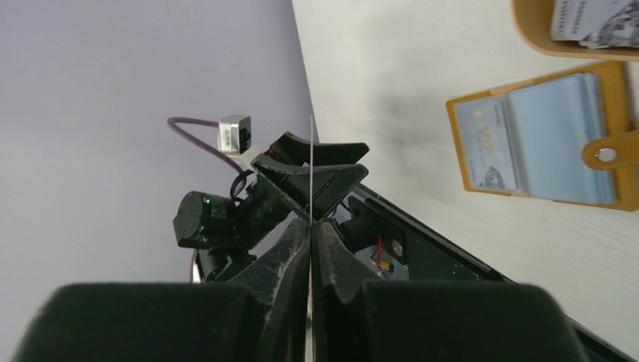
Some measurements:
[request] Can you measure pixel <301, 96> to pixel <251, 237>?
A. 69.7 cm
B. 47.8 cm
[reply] B
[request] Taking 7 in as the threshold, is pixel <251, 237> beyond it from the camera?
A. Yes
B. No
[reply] A
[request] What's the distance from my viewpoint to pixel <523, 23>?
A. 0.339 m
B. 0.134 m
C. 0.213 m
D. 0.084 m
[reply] C
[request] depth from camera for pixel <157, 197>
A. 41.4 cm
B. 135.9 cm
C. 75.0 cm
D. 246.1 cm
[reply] C
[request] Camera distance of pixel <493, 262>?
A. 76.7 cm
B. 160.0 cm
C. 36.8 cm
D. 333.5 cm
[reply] C
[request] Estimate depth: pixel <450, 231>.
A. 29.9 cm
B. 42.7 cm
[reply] B
